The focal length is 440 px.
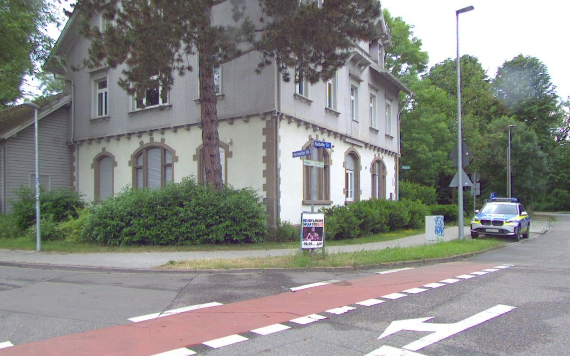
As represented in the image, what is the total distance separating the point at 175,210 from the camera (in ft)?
44.3

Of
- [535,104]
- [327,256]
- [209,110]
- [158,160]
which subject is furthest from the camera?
[535,104]

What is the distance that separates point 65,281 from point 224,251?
16.4 feet

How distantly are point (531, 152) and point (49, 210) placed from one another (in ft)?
163

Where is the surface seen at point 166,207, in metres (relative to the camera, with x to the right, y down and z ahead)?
(-3.74, 0.89, 13.49)

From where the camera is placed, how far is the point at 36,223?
1631 centimetres

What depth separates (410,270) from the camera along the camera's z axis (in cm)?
984

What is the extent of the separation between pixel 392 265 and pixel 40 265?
8883 mm

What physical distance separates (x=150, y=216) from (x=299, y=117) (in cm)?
773

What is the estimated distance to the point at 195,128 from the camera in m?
18.6

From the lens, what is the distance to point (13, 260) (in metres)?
11.0

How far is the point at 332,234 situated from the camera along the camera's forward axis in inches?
644

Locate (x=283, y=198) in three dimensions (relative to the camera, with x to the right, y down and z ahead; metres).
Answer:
(-0.08, 0.77, 17.13)

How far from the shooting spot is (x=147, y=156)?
66.5 feet

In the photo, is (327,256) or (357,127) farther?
(357,127)

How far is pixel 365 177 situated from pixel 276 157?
32.2 feet

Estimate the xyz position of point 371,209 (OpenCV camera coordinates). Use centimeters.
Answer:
(355, 129, 1859)

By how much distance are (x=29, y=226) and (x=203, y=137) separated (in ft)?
26.1

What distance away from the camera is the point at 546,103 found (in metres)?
58.1

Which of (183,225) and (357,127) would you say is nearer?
(183,225)

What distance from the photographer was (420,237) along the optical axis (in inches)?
732

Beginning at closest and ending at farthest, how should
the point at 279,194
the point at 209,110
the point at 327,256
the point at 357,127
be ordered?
the point at 327,256 → the point at 209,110 → the point at 279,194 → the point at 357,127

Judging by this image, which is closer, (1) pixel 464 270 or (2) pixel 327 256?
(1) pixel 464 270
